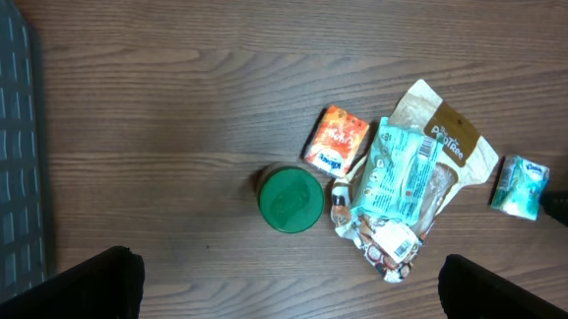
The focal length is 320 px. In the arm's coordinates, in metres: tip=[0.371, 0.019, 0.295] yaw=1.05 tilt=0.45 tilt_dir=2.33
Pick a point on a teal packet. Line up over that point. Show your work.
Teal packet: at (525, 176)
Where the gripper would land: (253, 175)
Error right in the picture ~ 0.350 m
Error up in the picture ~ 0.000 m
Picture right, in the arm's axes = (cos(yaw), sin(yaw)) = (cos(1.05), sin(1.05)) = (0.498, 0.867)
Picture up, in the arm's axes = (-sin(yaw), cos(yaw)) = (-0.867, 0.498)
Move = error right * picture right + error up * picture up = 0.350 * (0.498, 0.867) + 0.000 * (-0.867, 0.498) = (0.174, 0.303) m
Goal = tip + move = (0.371, 0.019) + (0.174, 0.303) = (0.545, 0.322) m
Length of the move = sqrt(0.174**2 + 0.303**2) = 0.349 m
Lined up before moving (within 0.02 m)? 0.349 >= 0.02, so no
